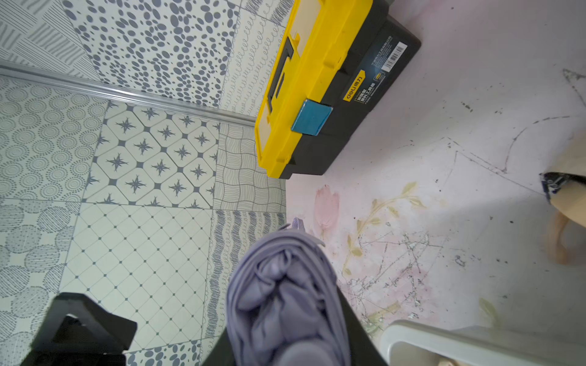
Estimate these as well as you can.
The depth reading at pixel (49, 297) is 49cm.
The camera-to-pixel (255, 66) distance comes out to 59cm.
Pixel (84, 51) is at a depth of 53cm.
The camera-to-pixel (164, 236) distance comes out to 62cm.
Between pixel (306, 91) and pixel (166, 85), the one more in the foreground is pixel (306, 91).
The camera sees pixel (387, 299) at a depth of 35cm.
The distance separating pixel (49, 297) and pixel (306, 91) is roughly 74cm.
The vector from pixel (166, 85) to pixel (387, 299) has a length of 79cm.
